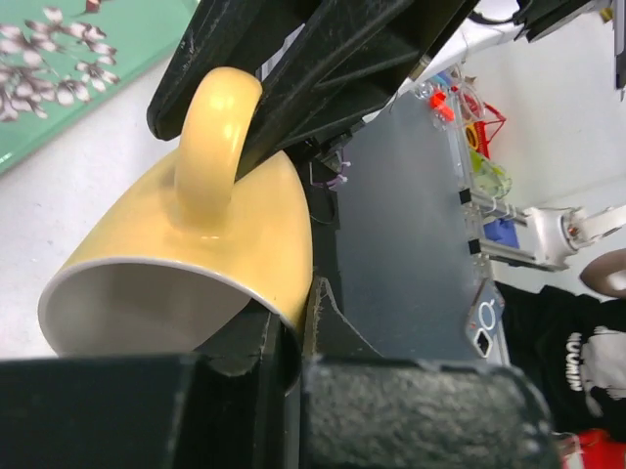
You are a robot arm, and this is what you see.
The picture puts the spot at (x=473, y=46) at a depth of 40.6 centimetres.
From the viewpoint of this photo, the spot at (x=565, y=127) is 214.4 centimetres away.
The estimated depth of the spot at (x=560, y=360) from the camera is 95.0 centimetres.
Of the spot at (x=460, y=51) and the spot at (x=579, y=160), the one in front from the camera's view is the spot at (x=460, y=51).
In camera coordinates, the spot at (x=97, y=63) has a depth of 43.2 centimetres.
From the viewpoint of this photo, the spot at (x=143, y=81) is 46.6 centimetres away.
